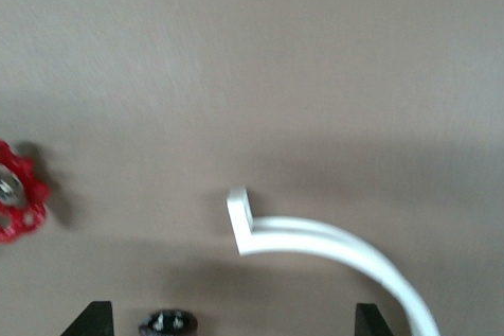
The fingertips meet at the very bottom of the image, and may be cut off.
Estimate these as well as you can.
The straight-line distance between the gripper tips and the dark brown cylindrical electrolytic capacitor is 2.2 inches.
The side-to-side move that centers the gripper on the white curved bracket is 0.5 inches right.
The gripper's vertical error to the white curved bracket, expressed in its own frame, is 1.2 inches up.
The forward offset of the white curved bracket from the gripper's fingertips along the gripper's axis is 1.3 inches.
